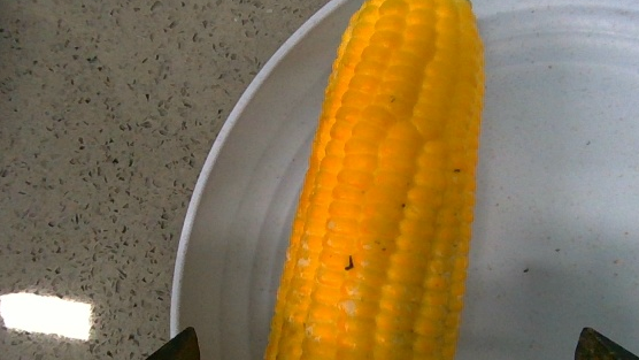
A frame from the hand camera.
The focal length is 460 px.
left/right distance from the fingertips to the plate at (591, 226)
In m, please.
right by 0.067 m
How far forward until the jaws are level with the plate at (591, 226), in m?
0.044 m
